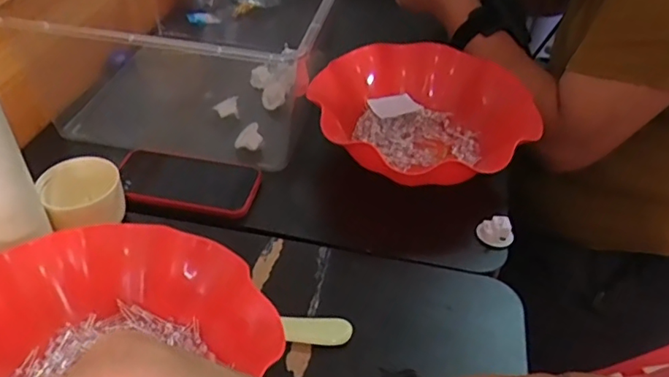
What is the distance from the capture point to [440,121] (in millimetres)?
647

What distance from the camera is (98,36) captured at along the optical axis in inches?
18.95

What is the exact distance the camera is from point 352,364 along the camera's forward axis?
1.387 feet

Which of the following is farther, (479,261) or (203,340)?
(479,261)

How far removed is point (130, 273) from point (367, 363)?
7.71 inches

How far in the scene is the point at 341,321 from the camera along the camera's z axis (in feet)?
1.43

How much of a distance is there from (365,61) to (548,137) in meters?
0.22

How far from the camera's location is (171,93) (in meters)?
0.63

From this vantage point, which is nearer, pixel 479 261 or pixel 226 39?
pixel 479 261

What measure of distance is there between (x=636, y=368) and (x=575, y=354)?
20.2cm

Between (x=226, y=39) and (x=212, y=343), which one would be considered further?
(x=226, y=39)

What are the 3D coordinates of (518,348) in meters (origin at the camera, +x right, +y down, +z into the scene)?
(0.141, 0.122, 0.431)

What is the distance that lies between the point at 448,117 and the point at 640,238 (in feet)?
0.89

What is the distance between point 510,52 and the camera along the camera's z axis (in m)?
0.62

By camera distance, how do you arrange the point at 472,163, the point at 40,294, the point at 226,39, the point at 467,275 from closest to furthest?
the point at 40,294 < the point at 467,275 < the point at 472,163 < the point at 226,39

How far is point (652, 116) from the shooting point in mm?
621

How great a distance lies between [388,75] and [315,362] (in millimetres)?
371

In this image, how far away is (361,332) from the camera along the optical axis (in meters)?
0.44

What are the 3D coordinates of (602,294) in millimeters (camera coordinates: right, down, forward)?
(326, 129, 684)

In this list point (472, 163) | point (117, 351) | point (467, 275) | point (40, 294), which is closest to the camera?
point (117, 351)

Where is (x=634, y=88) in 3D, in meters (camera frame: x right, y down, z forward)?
(0.301, -0.100, 0.566)

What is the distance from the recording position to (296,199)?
1.836 feet

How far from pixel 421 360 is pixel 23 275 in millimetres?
295
